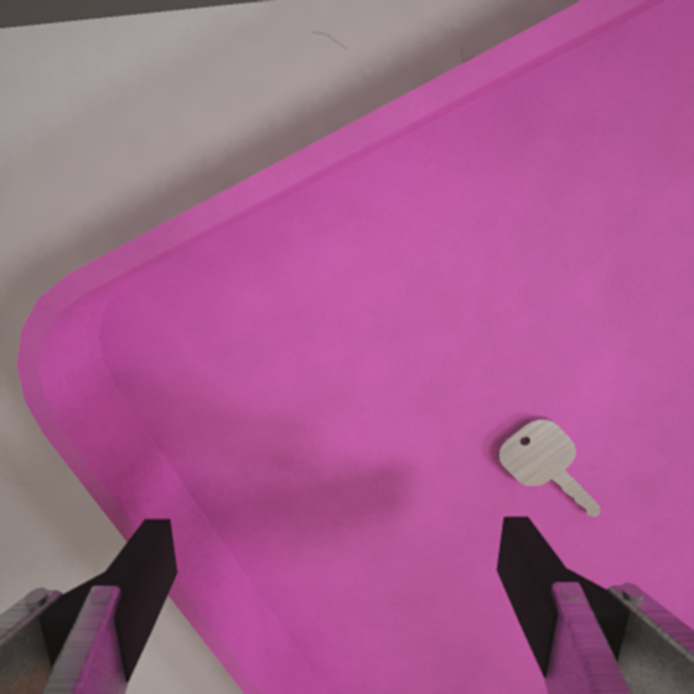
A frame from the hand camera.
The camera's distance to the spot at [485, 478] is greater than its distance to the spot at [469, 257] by 28 mm.
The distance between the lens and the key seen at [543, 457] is 173 mm.
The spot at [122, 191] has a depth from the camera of 151 mm.
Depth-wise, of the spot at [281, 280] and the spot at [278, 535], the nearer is the spot at [281, 280].
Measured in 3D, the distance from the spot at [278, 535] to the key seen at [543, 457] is 112 mm.
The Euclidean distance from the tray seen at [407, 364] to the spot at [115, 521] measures 112 mm.
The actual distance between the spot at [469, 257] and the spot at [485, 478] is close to 88 mm.
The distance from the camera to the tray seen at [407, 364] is 166 mm.
